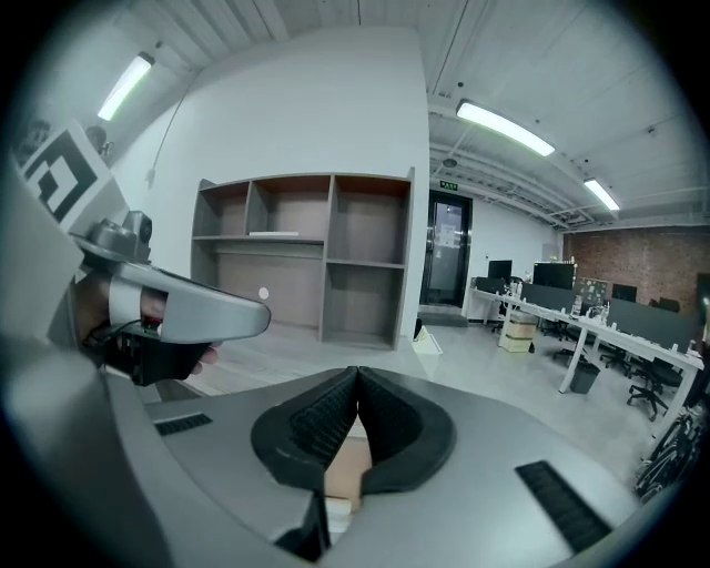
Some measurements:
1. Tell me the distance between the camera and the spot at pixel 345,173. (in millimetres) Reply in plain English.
The camera sees the spot at pixel 345,173 at a depth of 474 millimetres.
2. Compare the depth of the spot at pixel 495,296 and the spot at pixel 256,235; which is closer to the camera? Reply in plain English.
In this photo, of the spot at pixel 495,296 and the spot at pixel 256,235, the one closer to the camera is the spot at pixel 256,235.
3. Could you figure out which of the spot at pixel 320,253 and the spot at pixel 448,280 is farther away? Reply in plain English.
Out of the spot at pixel 320,253 and the spot at pixel 448,280, the one further from the camera is the spot at pixel 448,280.
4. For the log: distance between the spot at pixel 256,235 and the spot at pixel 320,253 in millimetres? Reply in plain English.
Going straight from the spot at pixel 256,235 to the spot at pixel 320,253 covers 238 millimetres.
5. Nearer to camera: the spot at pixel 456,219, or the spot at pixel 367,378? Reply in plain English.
Weighing the spot at pixel 456,219 against the spot at pixel 367,378 for camera distance, the nearer is the spot at pixel 367,378.
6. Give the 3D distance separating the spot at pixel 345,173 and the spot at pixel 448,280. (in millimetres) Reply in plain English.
The distance from the spot at pixel 345,173 to the spot at pixel 448,280 is 3464 millimetres.
